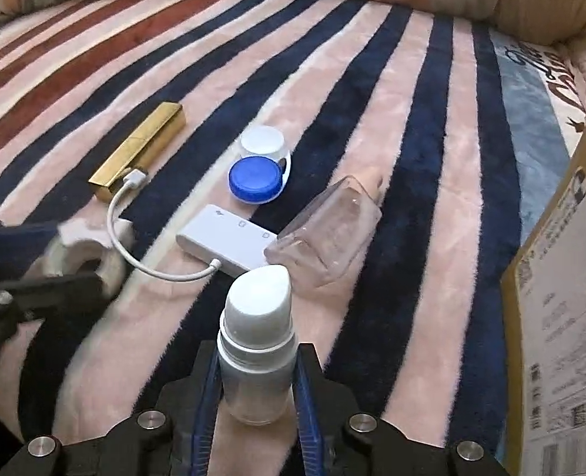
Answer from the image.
**Given 1.3 inches, is the surface at [75, 473] nearer the camera than that? (Y/N)**
N

**What distance is there between the surface at [317, 458] and the surface at [287, 159]?**
7.1 inches

**Tell me the distance from the viewpoint to the surface at [504, 167].**
9.5 inches

**The surface at [204, 315]: less than 10 inches from camera? (Y/N)**
Y

**So how far away from us is the surface at [287, 159] in this picture?**
8.7 inches

**what is the distance from camera to the surface at [389, 18] minus the distance to the surface at [317, 458]**
14.5 inches

**What distance is the surface at [536, 219] from the camera at?**
8.3 inches

**In the actual world, the surface at [75, 473] is how far from the surface at [389, 18]?**
22.1 inches

